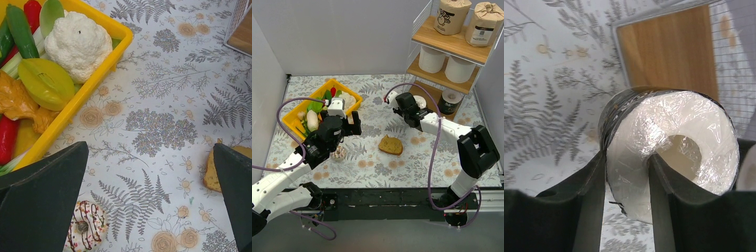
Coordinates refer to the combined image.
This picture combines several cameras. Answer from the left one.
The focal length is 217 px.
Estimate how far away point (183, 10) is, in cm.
49.7
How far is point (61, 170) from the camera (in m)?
0.109
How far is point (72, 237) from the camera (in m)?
0.285
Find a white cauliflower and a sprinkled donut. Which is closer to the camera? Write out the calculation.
White cauliflower: at (80, 43), depth ≈ 32.2 cm
Sprinkled donut: at (85, 230), depth ≈ 29.3 cm
Depths: 29.3 < 32.2
Closer to the camera: sprinkled donut
